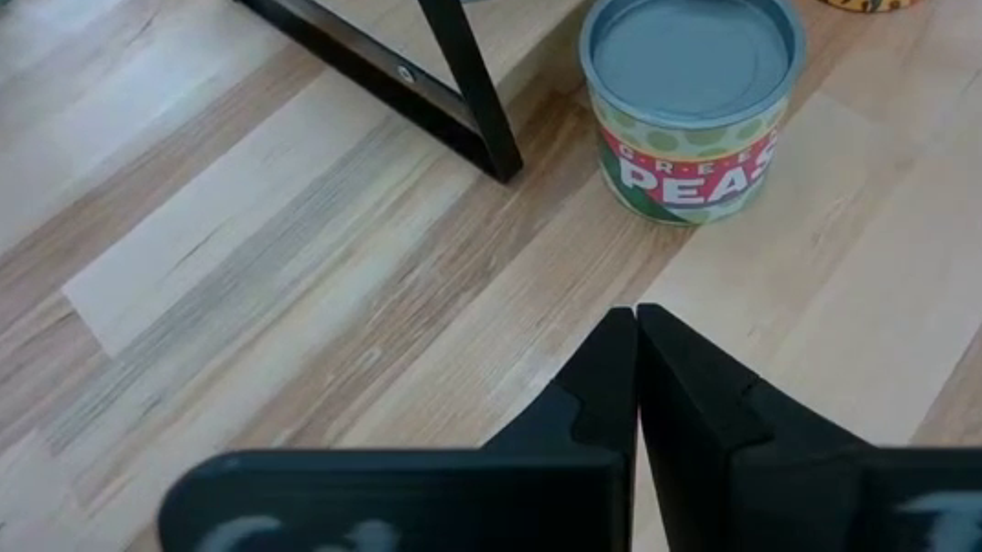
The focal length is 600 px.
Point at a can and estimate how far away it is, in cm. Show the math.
Pixel: (691, 37)
Opposite edges: (579, 56), (778, 121)
Size in the image = √((778 - 579)² + (121 - 56)²) = 209 px
True size ≈ 5.9 cm
Distance from the camera = focal length · true size / size in the image = 600 · 5.9 / 209 = 16.9 cm
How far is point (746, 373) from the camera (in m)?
0.077
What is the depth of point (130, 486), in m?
0.189
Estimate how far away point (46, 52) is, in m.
0.292
